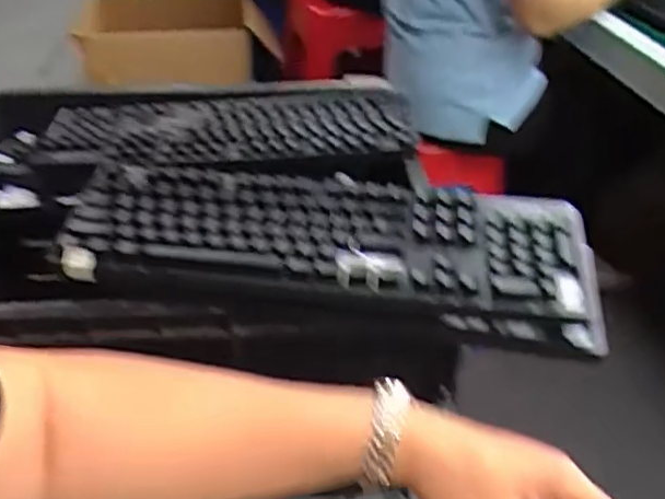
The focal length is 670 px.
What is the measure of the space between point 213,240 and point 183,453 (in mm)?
218

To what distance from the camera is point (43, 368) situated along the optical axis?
1.171 ft

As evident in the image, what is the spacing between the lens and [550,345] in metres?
0.529

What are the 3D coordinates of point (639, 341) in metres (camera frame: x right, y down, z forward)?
(0.984, 0.296, 2.140)

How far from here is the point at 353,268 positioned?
0.550 meters

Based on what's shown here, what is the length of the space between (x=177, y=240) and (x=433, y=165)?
0.772 metres

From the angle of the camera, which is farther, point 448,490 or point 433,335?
point 433,335

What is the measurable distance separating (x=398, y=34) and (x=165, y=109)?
20.94 inches

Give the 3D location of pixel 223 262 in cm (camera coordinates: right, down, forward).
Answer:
(-9.0, 1.0, 55.5)

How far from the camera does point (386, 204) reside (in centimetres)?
60.5

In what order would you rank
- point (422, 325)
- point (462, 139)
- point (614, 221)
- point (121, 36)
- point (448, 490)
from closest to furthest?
point (448, 490), point (422, 325), point (462, 139), point (614, 221), point (121, 36)

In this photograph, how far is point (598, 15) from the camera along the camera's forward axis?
42.61 inches

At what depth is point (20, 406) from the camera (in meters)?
0.350

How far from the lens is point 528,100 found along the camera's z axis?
3.850 ft

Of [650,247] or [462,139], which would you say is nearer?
[462,139]

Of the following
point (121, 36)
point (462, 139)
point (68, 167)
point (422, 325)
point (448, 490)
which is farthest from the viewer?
point (121, 36)

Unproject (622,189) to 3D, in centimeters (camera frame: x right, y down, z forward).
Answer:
(71.6, -14.7, 164.6)

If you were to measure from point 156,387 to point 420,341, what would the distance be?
0.879 ft

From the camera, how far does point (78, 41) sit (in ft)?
7.797

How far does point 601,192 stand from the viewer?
5.324 ft

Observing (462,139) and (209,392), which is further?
(462,139)

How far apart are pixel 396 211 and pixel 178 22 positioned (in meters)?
2.200

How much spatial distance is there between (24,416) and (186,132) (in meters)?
0.530
